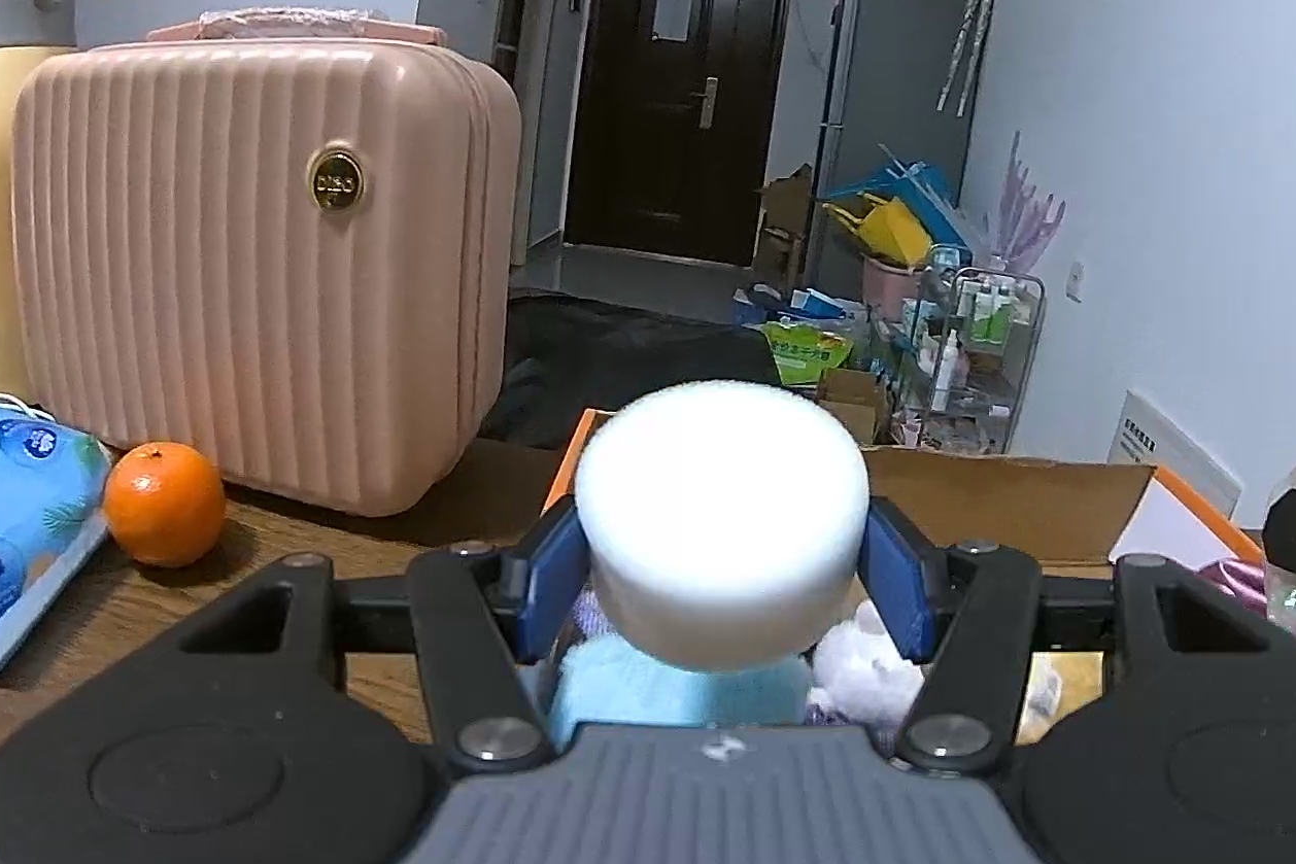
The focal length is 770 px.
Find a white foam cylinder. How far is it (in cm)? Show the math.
Pixel: (722, 499)
Endpoints: (591, 551), (868, 496)
Apparent size = sqrt((868 - 591)^2 + (551 - 496)^2) = 282 px
Physical size ≈ 5.2 cm
Depth = focal length * physical size / apparent size = 770 * 5.2 / 282 = 14.2 cm
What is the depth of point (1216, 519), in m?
0.337
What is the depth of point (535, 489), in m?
0.434
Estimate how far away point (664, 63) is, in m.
4.487
